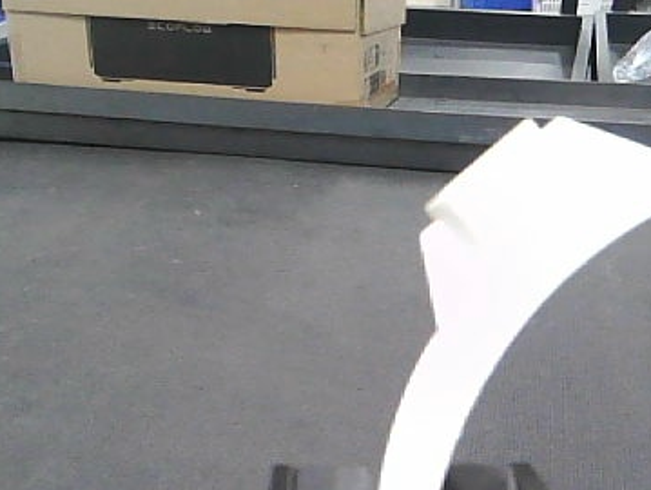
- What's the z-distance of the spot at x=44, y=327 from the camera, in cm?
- Around 81.9 cm.
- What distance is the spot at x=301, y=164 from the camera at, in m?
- Around 1.160 m.
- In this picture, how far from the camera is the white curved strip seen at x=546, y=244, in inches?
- Around 4.5 in.
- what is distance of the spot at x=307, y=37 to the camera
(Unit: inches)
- Around 44.3 in.
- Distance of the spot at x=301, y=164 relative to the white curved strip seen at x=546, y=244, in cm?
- Around 105.3 cm.
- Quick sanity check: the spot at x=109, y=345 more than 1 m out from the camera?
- No.
